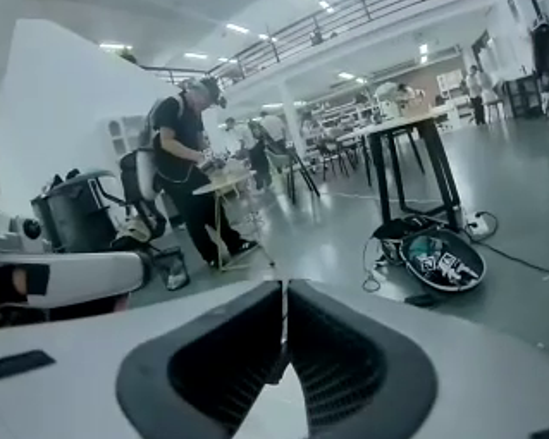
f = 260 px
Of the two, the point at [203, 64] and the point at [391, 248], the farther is the point at [203, 64].
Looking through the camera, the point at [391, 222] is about 1.61 m away.
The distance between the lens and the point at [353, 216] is 2.41 m.
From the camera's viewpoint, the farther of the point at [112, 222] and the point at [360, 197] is the point at [360, 197].
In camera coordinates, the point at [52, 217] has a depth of 2.10 m.
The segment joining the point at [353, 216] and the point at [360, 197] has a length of 0.54 m.
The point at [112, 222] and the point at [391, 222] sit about 2.34 m from each other.
